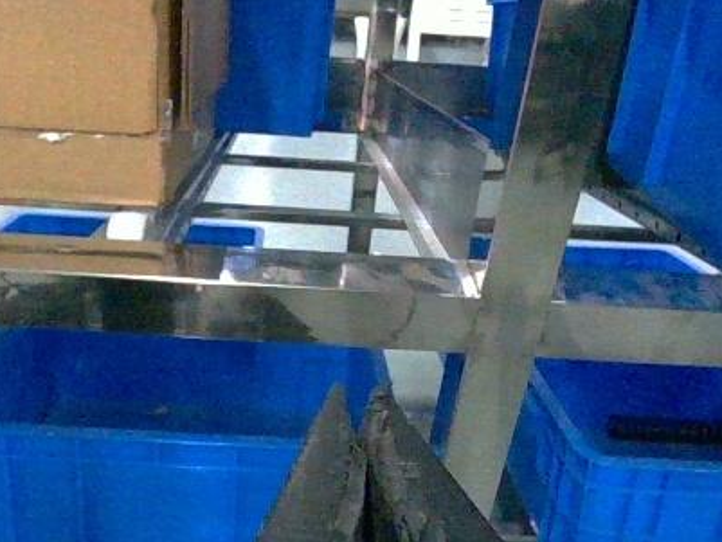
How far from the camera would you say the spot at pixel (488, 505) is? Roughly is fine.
around 0.46 m
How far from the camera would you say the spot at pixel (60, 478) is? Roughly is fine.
around 0.62 m
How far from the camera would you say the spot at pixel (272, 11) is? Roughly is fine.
around 0.77 m
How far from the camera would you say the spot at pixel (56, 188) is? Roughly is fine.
around 0.41 m
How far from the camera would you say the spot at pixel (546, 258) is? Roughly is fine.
around 0.38 m
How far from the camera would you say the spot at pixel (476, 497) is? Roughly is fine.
around 0.45 m
